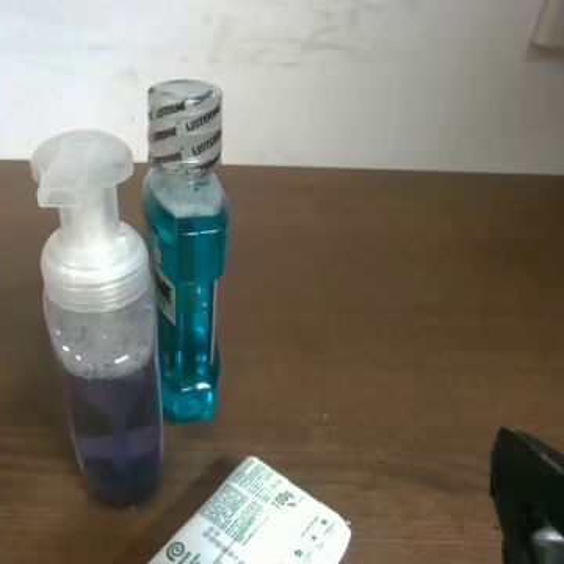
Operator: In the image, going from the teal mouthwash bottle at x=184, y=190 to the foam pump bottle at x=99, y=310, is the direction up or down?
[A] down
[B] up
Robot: [A]
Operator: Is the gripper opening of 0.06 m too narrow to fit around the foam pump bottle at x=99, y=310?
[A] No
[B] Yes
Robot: [A]
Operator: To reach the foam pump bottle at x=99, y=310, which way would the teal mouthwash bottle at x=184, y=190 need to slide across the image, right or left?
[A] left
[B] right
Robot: [A]
